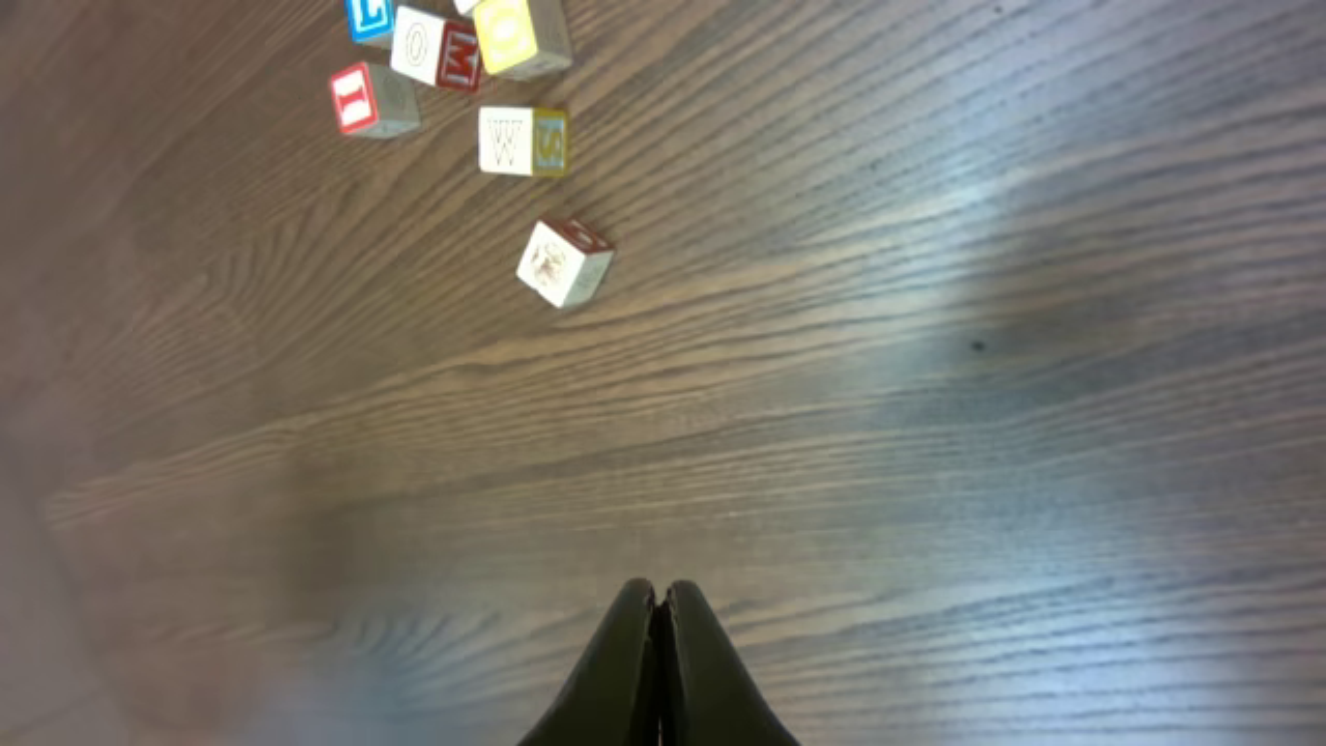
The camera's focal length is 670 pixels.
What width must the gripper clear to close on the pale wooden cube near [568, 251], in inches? Around 1.5 in across.
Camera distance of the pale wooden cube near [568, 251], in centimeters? It's about 30.7 cm away.
